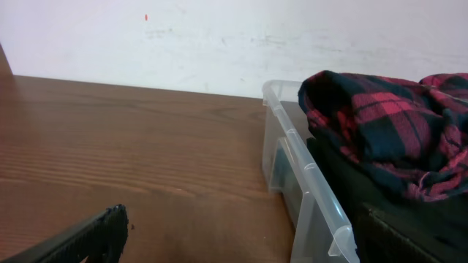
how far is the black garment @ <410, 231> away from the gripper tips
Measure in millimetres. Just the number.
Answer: 59
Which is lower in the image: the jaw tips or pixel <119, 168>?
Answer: the jaw tips
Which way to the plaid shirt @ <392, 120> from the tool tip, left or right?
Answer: right
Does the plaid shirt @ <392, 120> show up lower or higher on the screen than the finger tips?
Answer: higher
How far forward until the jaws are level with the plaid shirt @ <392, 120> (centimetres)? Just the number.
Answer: 10.4
